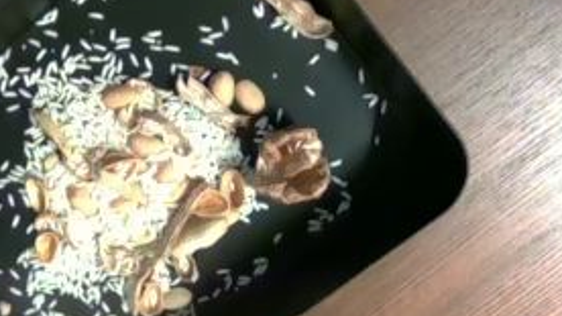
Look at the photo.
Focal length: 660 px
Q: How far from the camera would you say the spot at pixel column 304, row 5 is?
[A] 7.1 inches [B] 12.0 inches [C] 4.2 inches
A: [B]
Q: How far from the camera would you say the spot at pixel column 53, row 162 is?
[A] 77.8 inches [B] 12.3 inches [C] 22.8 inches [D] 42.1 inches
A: [B]
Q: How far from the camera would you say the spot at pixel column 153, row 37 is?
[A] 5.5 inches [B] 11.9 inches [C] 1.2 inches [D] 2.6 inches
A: [B]
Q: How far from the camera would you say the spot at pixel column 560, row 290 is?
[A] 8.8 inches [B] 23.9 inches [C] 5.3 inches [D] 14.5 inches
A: [D]
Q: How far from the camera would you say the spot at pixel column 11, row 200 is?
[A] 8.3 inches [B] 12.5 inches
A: [B]
